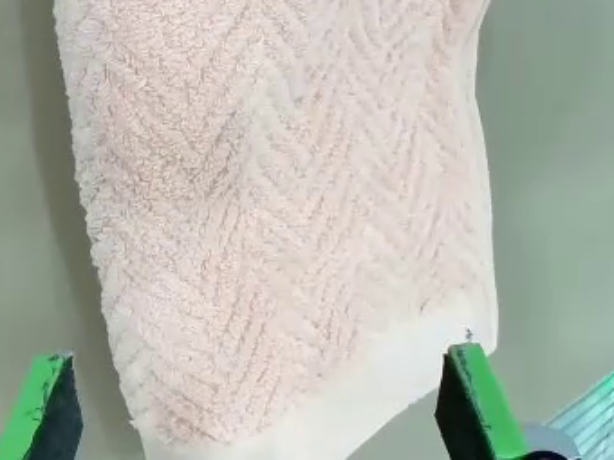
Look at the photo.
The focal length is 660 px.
What depth does the camera see the towel at (282, 147) at in cm? A rough figure will do.
Answer:
22
Ranking point (439, 53) and point (506, 356) by distance from the camera, which comes out farther?
Answer:
point (506, 356)
What's the camera depth reading for point (490, 383) in cm? A rough figure will do.
Answer:
13
Camera distance of point (60, 168) in cm? A rough figure will do.
Answer:
24
